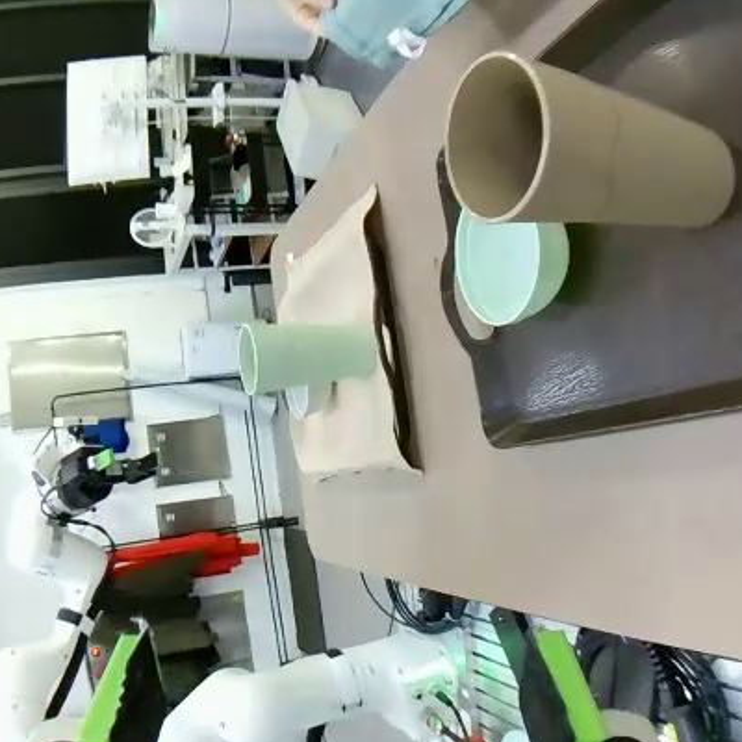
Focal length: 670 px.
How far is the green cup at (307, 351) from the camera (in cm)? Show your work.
Physical span ≈ 7.1 cm
Opposite edges: (307, 325), (307, 384)
Span in the image = 384 - 325 = 59 px
Depth = focal length * physical span / span in the image = 670 * 7.1 / 59 = 80.6 cm
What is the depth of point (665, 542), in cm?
43.0
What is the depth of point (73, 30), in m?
4.121
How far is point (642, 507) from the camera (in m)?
0.447
